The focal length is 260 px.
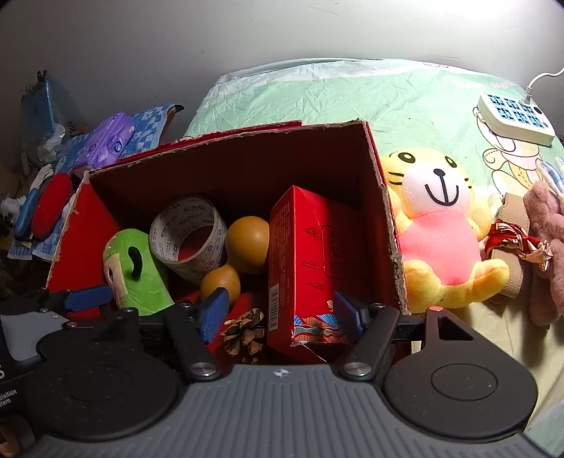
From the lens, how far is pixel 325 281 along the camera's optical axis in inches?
7.36

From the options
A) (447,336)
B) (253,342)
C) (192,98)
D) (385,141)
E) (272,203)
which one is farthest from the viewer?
(192,98)

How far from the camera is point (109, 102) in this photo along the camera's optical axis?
0.574m

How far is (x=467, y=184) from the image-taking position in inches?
7.93

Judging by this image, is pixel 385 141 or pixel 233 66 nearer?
pixel 385 141

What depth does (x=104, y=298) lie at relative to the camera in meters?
0.196

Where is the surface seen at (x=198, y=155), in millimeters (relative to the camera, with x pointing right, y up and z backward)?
(-71, 62, -209)

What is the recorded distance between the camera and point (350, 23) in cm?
38.0

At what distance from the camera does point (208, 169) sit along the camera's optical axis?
226 millimetres

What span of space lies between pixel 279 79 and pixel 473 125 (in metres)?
0.361

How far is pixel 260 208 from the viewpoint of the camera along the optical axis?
27.5cm

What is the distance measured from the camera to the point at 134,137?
478 millimetres

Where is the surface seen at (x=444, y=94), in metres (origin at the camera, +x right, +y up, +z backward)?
(0.291, 0.241, -0.360)

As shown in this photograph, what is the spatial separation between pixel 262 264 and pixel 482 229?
21.1 centimetres

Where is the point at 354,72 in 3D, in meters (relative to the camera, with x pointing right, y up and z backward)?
(0.137, 0.294, -0.420)

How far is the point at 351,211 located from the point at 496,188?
8.89 inches

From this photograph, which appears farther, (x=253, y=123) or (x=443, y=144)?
(x=253, y=123)

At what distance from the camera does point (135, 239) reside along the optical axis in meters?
0.233

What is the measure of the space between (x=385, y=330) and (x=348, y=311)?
2.7cm

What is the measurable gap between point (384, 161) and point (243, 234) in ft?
0.482

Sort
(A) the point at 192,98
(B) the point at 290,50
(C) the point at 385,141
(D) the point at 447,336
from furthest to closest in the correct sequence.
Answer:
(A) the point at 192,98
(B) the point at 290,50
(C) the point at 385,141
(D) the point at 447,336

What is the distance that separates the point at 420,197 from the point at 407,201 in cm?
1.2

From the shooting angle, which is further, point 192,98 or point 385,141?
point 192,98
